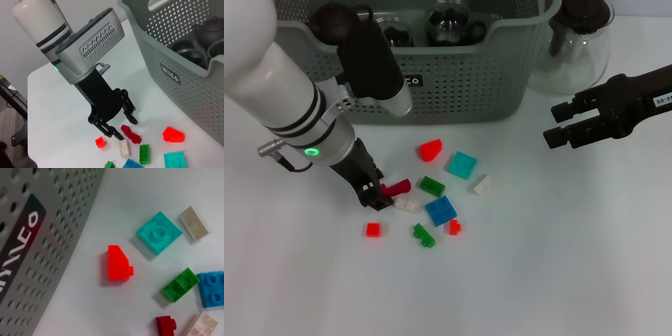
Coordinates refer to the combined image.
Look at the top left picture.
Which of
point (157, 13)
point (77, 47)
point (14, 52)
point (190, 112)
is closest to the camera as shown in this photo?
point (77, 47)

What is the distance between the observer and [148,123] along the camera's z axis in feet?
1.365

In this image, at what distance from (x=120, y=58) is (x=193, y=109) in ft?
1.068

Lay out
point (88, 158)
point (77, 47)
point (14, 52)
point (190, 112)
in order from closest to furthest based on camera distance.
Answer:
point (77, 47)
point (190, 112)
point (88, 158)
point (14, 52)

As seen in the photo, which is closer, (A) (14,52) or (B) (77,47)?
(B) (77,47)

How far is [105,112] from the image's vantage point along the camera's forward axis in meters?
0.357

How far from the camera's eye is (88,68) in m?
0.301

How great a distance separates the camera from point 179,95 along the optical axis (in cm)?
36.6

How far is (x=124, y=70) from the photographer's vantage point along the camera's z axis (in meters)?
0.570

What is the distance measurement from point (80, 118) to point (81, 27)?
0.403 m

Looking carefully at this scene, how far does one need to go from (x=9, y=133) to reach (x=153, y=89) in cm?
179.6

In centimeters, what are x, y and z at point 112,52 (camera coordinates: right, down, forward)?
(-0.6, -10.1, 66.1)

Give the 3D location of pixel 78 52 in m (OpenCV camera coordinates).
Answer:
(-0.047, -0.043, 0.282)

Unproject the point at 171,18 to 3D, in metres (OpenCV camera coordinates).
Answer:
(0.135, -0.157, 0.508)

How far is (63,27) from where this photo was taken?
30.1 centimetres

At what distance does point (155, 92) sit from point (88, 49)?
22.9 cm

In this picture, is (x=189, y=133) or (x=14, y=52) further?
(x=14, y=52)

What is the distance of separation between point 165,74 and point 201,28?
0.695ft

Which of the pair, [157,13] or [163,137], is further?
[157,13]

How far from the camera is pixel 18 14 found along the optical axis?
0.276m

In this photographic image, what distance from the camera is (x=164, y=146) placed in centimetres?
36.8

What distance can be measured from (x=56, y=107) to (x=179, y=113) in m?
0.326

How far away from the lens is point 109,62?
63.0 cm
